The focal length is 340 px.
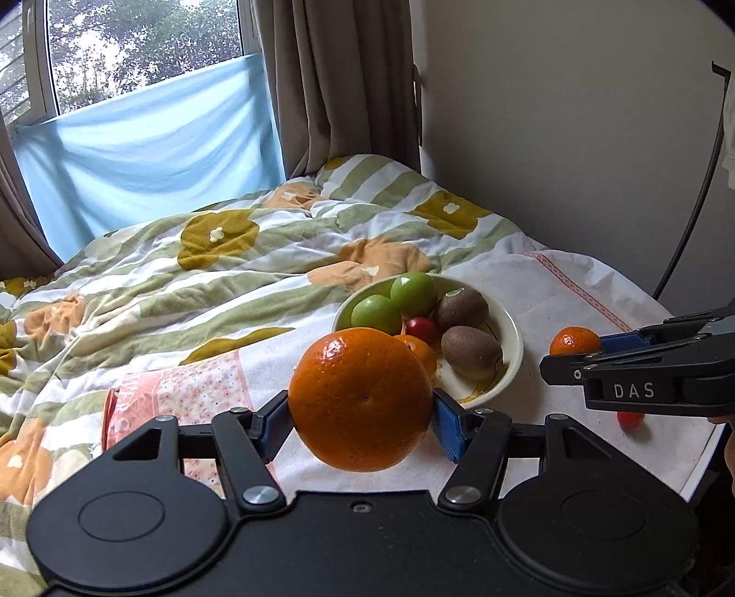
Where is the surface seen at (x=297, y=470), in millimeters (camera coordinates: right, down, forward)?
(-56, 132, 275)

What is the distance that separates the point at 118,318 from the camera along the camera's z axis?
689 millimetres

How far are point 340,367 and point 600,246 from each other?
102.8 cm

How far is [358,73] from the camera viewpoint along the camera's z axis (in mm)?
1072

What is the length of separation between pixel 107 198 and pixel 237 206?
65.5 centimetres

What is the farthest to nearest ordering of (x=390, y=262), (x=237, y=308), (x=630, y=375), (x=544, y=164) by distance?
(x=544, y=164) > (x=390, y=262) > (x=237, y=308) > (x=630, y=375)

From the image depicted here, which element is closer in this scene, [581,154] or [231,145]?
[581,154]

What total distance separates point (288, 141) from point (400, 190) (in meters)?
0.51

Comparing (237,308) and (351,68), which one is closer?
(237,308)

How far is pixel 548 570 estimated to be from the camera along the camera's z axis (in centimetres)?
3.7

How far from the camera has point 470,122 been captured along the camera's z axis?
1094 mm

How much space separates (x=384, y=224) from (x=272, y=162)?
2.587 ft

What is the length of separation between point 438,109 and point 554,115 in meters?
0.57

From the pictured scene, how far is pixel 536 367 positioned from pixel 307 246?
654 millimetres

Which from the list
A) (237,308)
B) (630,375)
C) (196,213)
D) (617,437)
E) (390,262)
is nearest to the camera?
(630,375)

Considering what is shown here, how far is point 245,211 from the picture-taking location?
943 mm

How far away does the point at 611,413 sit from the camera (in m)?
0.28

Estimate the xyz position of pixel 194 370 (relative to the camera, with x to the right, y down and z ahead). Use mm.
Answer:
(-203, 62, 377)

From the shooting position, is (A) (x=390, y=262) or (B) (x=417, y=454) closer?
(B) (x=417, y=454)

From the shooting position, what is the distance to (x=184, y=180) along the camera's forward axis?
1247mm

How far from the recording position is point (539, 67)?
71.6cm

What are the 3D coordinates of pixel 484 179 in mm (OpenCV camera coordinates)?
(464, -530, 1166)

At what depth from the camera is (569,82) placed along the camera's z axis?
0.66 metres
